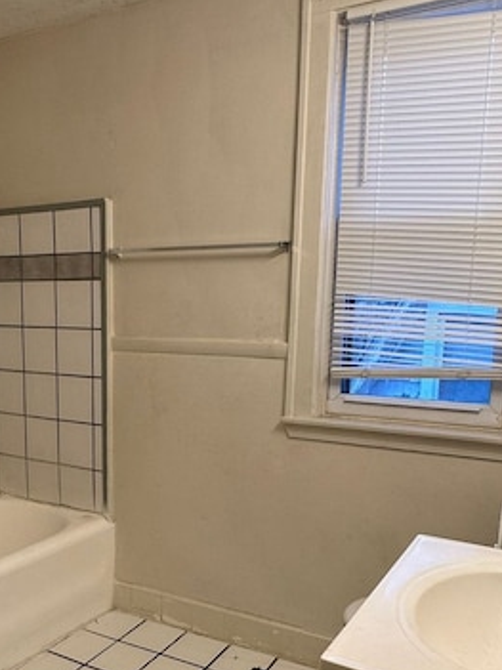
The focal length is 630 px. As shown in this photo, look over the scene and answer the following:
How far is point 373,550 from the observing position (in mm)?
2023

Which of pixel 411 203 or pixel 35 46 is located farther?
pixel 35 46

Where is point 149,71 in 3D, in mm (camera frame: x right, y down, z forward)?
(-372, -894, 2385)

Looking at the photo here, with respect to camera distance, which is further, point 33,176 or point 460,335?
point 33,176

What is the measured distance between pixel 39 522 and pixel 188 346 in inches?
40.8

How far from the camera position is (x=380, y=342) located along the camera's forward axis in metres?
2.07

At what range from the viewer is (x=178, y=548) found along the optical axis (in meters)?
2.35

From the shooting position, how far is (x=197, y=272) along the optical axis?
232 cm

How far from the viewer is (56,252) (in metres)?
2.59

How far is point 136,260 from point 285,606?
1382mm

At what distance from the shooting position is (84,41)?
2514 mm

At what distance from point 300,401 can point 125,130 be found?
119cm

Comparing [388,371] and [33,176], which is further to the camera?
[33,176]

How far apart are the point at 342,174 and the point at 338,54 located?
0.35 m

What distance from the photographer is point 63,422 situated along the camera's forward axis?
258 cm

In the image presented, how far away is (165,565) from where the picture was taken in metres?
2.38

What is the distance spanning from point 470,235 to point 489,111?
33cm

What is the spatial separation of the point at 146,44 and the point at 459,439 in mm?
1723

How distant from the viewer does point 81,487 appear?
2.54 meters

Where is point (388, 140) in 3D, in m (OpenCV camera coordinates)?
(0.40, -0.56, 2.06)

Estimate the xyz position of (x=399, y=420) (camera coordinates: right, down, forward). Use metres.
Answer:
(0.46, 0.29, 2.02)
